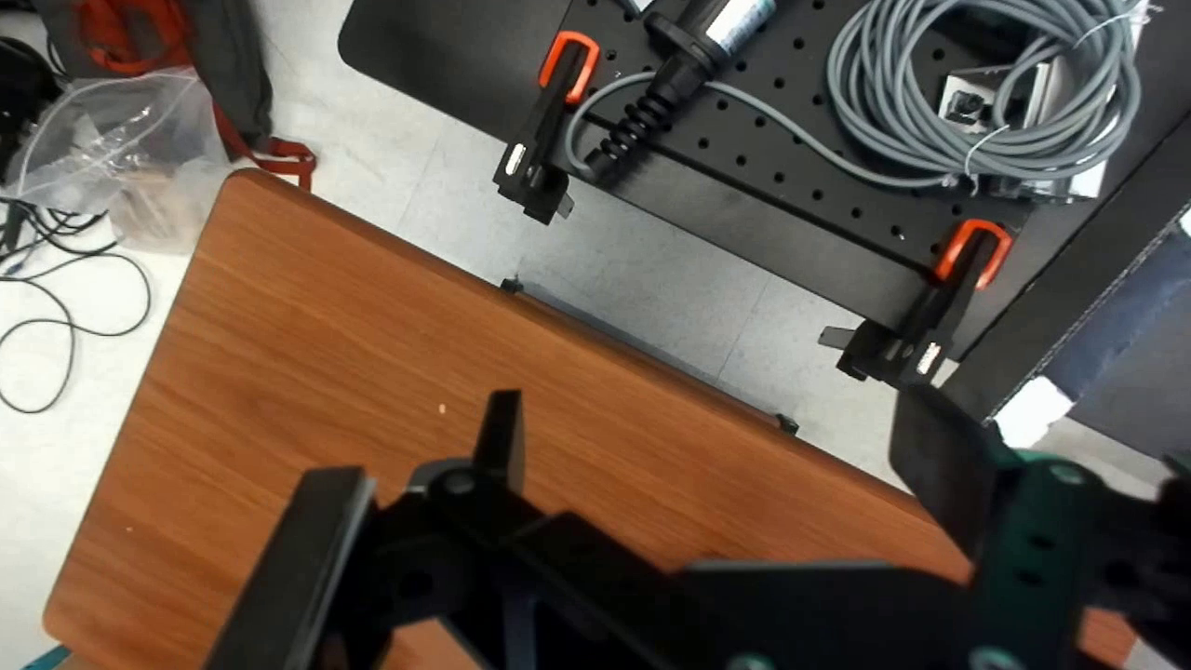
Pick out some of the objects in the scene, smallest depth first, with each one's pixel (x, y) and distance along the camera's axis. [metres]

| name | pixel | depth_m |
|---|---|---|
| black cable connector | [707, 34] | 0.406 |
| coiled gray cable | [875, 94] | 0.410 |
| black orange clamp | [913, 355] | 0.411 |
| black orange clamp | [524, 175] | 0.431 |
| black perforated metal plate | [782, 64] | 0.431 |
| clear plastic bag | [147, 151] | 0.942 |
| gray backpack | [220, 39] | 1.108 |

